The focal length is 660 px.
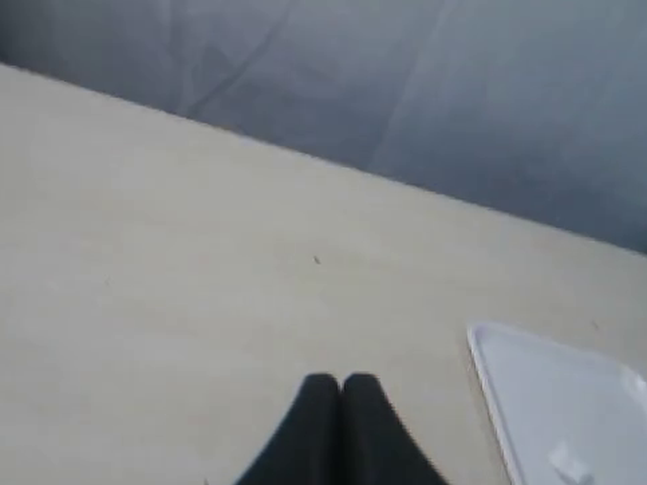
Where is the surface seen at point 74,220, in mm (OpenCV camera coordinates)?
(-180, -16, 482)

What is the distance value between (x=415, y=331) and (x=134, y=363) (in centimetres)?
24.0

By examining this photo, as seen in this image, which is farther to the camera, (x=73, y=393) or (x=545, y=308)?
(x=545, y=308)

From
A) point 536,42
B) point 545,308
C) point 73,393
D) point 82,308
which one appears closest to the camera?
point 73,393

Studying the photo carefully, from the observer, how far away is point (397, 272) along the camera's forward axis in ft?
1.993

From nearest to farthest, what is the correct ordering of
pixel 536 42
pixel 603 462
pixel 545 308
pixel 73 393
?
1. pixel 73 393
2. pixel 603 462
3. pixel 545 308
4. pixel 536 42

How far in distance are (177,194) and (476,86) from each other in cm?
44.7

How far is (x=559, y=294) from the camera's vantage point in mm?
712

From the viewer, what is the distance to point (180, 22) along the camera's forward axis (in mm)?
752

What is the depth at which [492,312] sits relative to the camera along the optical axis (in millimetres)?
624

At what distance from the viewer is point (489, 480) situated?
0.453 meters

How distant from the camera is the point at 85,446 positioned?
1.149 ft

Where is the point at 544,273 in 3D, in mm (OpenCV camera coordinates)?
(248, 35, 739)

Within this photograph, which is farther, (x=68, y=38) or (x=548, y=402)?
(x=68, y=38)

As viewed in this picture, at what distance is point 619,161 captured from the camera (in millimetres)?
921

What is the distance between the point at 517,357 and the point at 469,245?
0.165m

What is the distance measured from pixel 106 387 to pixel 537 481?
30.5 centimetres

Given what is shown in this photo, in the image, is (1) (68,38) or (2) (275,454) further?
(1) (68,38)

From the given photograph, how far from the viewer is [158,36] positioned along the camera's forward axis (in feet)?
2.494

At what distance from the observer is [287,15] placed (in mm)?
756

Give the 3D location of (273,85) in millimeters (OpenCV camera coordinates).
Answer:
(-60, -192, 807)

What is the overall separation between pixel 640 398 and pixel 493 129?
0.402m

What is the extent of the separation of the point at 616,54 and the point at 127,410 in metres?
0.726
